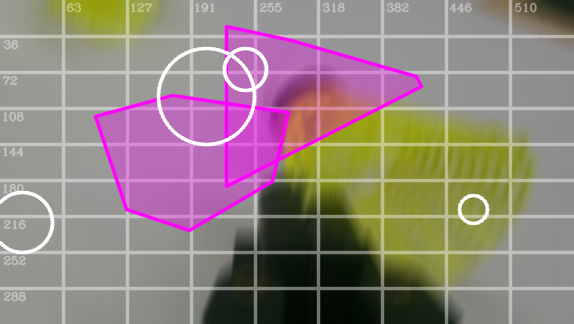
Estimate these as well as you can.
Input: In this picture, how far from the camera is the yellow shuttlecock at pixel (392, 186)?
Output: 15.1 centimetres.
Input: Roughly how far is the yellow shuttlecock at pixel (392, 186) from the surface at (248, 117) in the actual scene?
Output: 9.7 centimetres.
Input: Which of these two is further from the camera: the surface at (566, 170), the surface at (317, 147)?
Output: The surface at (566, 170).
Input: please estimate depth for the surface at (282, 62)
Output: 26.5 centimetres.
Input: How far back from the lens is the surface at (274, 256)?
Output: 7.7 centimetres.
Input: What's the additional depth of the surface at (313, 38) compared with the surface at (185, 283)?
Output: 14.2 centimetres.
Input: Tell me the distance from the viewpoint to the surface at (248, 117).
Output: 22.4 centimetres.
